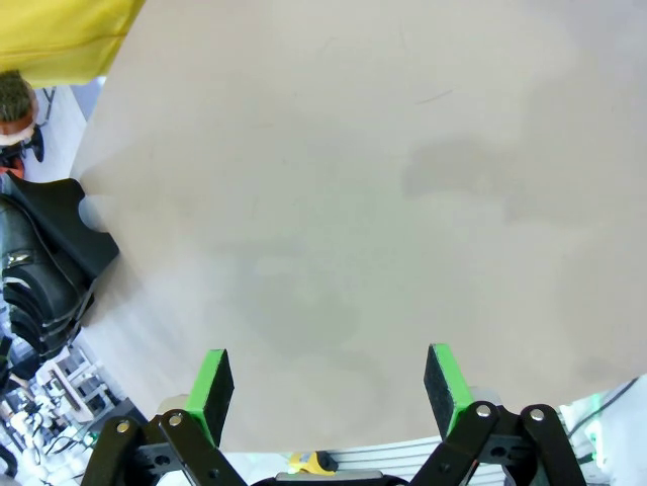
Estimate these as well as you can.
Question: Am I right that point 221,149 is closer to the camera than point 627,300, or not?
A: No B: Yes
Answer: A

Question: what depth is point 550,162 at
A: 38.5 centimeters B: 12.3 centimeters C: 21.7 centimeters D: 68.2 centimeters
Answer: C

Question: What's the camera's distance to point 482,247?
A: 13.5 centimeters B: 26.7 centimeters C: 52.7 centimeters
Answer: B

